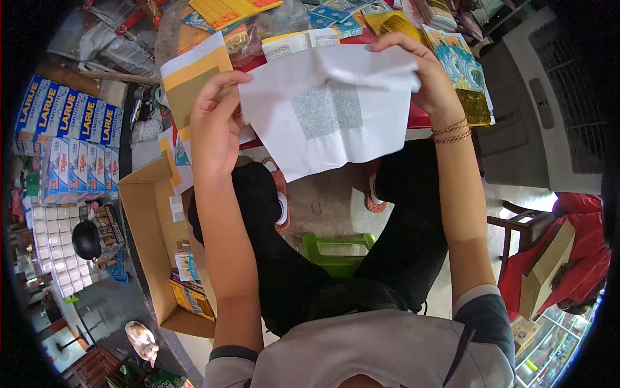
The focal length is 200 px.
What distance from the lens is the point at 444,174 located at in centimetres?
24.1

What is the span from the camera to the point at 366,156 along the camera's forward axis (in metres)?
0.261

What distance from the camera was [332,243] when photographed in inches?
31.44

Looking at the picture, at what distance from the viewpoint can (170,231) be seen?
0.856 meters

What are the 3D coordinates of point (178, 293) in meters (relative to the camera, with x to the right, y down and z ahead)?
(-0.656, 0.457, 0.735)

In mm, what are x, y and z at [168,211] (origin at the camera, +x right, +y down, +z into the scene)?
(-779, 63, 877)

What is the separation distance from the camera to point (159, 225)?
766 millimetres

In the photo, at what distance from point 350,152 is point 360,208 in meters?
0.548

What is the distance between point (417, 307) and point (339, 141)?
0.432 metres

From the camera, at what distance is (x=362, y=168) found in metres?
0.752

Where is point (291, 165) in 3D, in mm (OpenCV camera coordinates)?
(-28, -46, 267)

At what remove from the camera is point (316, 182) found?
0.764 m

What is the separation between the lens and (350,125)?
21.9cm

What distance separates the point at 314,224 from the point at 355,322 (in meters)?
0.562

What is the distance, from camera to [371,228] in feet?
2.578
